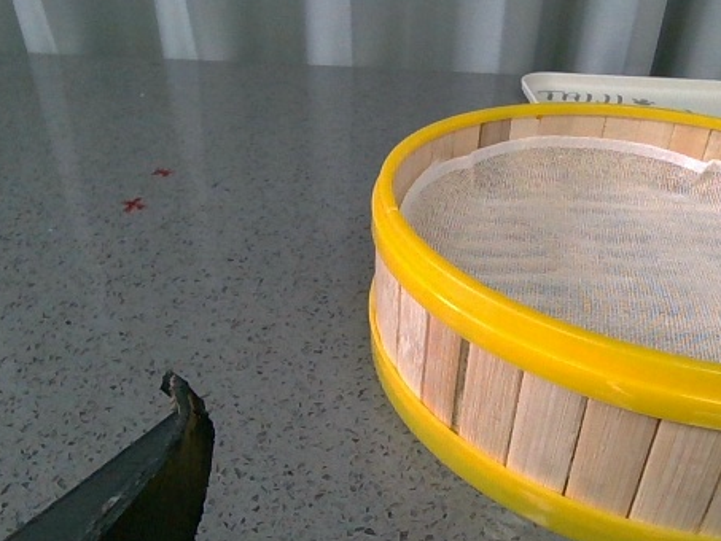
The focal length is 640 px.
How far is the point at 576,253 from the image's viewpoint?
10.55 inches

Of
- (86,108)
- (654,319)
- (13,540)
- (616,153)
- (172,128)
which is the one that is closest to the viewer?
(13,540)

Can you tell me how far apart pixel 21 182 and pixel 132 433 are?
250 millimetres

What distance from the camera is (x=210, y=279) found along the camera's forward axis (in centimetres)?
30.5

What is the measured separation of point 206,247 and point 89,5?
0.475m

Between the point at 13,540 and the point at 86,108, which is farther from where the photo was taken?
the point at 86,108

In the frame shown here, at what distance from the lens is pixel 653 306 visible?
232 millimetres

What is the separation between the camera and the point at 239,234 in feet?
1.125

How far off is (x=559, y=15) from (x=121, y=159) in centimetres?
46.7

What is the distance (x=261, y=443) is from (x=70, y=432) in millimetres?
65

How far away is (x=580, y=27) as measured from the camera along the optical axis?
0.655 m

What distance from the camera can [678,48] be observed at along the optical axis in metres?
0.661

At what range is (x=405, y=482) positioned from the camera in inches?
7.86

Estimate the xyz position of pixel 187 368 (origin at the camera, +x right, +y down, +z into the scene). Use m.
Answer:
(-0.066, 0.038, 0.248)

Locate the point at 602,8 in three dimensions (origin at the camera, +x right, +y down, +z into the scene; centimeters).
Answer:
(24.6, -26.6, 63.1)

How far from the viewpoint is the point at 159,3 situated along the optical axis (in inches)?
25.96

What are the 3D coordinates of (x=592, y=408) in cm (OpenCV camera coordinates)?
(5.9, 3.5, 15.6)

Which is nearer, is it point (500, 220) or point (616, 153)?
point (500, 220)

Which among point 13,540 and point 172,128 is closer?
point 13,540

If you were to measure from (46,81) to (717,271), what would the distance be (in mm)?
585

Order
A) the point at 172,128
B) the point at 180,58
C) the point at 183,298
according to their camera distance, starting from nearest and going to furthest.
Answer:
the point at 183,298, the point at 172,128, the point at 180,58

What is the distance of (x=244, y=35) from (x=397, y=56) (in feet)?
0.528

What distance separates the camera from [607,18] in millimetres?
632
